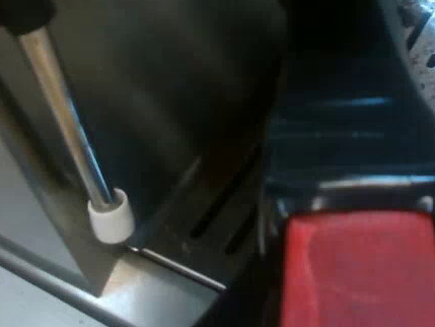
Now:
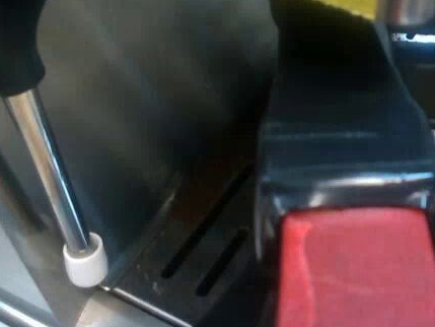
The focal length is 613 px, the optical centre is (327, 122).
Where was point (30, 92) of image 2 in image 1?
[43, 32]
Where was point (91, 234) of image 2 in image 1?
[116, 189]
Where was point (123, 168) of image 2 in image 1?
[146, 126]
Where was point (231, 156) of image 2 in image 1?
[257, 121]
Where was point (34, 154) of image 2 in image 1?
[52, 101]
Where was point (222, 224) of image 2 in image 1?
[249, 186]
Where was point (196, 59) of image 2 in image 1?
[216, 18]
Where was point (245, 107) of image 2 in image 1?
[271, 73]
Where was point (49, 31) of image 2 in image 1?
out of view
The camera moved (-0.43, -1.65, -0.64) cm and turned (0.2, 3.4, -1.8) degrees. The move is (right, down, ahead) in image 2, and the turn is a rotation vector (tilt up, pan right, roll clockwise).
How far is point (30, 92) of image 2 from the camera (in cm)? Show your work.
Match in image 1: (43, 32)
Lens distortion: small
With the camera's turn undone = (43, 32) rotated by (-0.2, -3.4, 1.8) degrees = (1, 22)
Disparity in y = 22 - 92 = -70 px
Pixels from centre = 22 - 122 = -100 px
Depth = (focal length * move down - pixels from centre * move ahead) / disparity = (613 * (-1.65) - (-100) * (-0.64)) / (-70) = (-1011.45 - 64) / (-70) = -1075.45 / (-70) = 15.4 cm
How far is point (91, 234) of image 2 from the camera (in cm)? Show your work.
Match in image 1: (116, 189)
Lens distortion: small
With the camera's turn undone = (116, 189) rotated by (-0.2, -3.4, 1.8) degrees = (72, 185)
Disparity in y = 185 - 234 = -49 px
Pixels from centre = 185 - 122 = 63 px
Depth = (focal length * move down - pixels from centre * move ahead) / disparity = (613 * (-1.65) - 63 * (-0.64)) / (-49) = (-1011.45 - (-40.32)) / (-49) = -971.13 / (-49) = 19.8 cm
